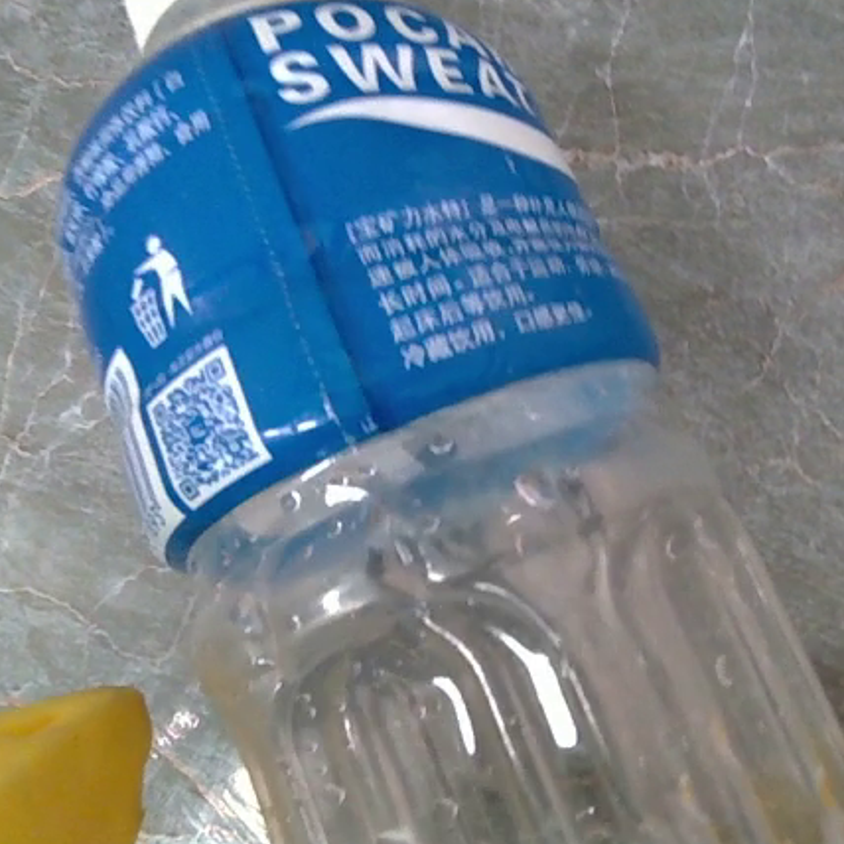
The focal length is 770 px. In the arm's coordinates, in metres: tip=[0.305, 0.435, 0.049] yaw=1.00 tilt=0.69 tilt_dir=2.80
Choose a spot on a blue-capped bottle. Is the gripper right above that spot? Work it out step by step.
Blue-capped bottle: pixel (419, 419)
Spot straight below the gripper: (546, 700)
Error right in the image ≈ -0.001 m
Error up in the image ≈ 0.030 m
Image right, in the arm's axes = (cos(yaw), sin(yaw)) = (cos(1.00), sin(1.00)) = (0.540, 0.841)
Image up, in the arm's axes = (-sin(yaw), cos(yaw)) = (-0.841, 0.540)
Move = error right × image right + error up × image up = -0.001 × (0.540, 0.841) + 0.030 × (-0.841, 0.540) = (-0.026, 0.015) m
Target = tip + move = (0.305, 0.435) + (-0.026, 0.015) = (0.279, 0.450) m
Distance to move = √((-0.026)² + 0.015²) = 0.030 m
Lined up (within 0.02 m)? 0.030 ≥ 0.02, so no
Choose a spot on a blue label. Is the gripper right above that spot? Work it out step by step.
Blue label: pixel (328, 227)
Spot straight below the gripper: (546, 700)
Error right in the image ≈ -0.009 m
Error up in the image ≈ 0.048 m
Image right, in the arm's axes = (cos(yaw), sin(yaw)) = (cos(1.00), sin(1.00)) = (0.540, 0.841)
Image up, in the arm's axes = (-sin(yaw), cos(yaw)) = (-0.841, 0.540)
Move = error right × image right + error up × image up = -0.009 × (0.540, 0.841) + 0.048 × (-0.841, 0.540) = (-0.045, 0.018) m
Target = tip + move = (0.305, 0.435) + (-0.045, 0.018) = (0.260, 0.453) m
Distance to move = √((-0.045)² + 0.018²) = 0.048 m
Lined up (within 0.02 m)? 0.048 ≥ 0.02, so no
